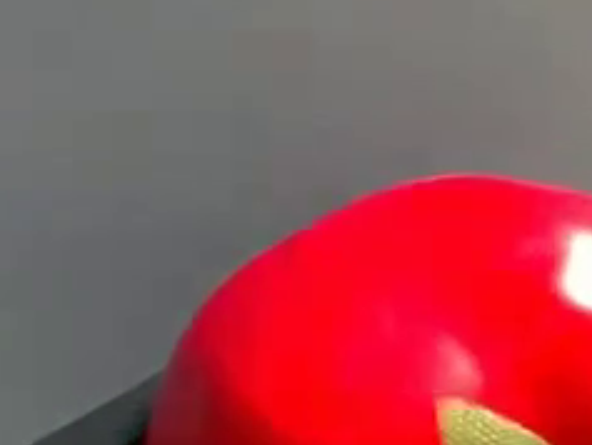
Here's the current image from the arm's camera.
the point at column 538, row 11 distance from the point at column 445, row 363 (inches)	3.0
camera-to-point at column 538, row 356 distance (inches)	2.6
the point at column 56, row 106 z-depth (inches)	5.0
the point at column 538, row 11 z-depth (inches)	4.8
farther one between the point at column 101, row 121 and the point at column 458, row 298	point at column 101, row 121
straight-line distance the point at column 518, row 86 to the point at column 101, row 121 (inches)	2.5
